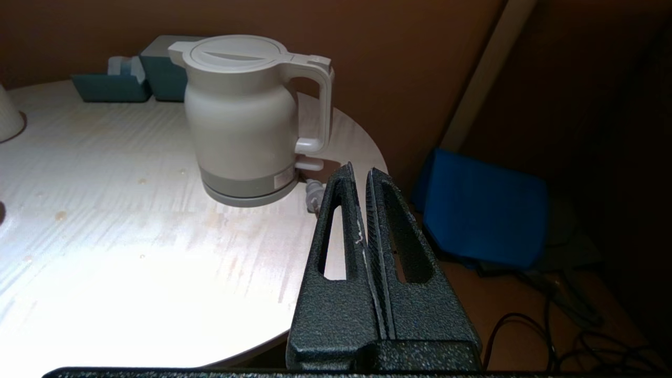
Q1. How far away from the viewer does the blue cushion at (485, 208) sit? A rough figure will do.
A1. 76 cm

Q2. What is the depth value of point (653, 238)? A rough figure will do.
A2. 63 cm

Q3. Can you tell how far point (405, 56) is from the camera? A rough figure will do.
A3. 73 cm

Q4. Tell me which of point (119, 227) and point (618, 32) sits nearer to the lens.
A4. point (119, 227)

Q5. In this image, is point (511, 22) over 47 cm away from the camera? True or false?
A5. true

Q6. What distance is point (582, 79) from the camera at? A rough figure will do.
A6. 70 cm

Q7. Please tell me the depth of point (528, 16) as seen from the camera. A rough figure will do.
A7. 65 cm

